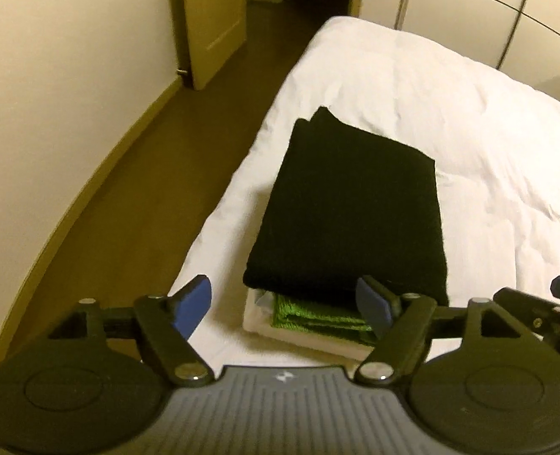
Depth reading at the black garment at [345, 209]? Reply in plain English.
Answer:
Around 0.34 metres.
Depth reading at the bed at [502, 154]? Reply in plain English.
Answer:
Around 0.70 metres.
Depth reading at the point at [160, 35]? Reply in plain English.
Answer:
Around 1.47 metres.
Depth reading at the point at [465, 121]? Reply in plain English.
Answer:
Around 0.74 metres.
Depth reading at the point at [382, 77]? Reply in plain English.
Answer:
Around 0.83 metres.
Depth reading at the point at [415, 15]? Reply in plain English.
Answer:
Around 1.69 metres.
I'd like the distance from the camera to the point at [171, 42]. Reply in plain English.
Answer:
Close to 1.60 metres.
Need to know if the point at [257, 79] is further from the camera than the point at [269, 29].
Answer:
No.
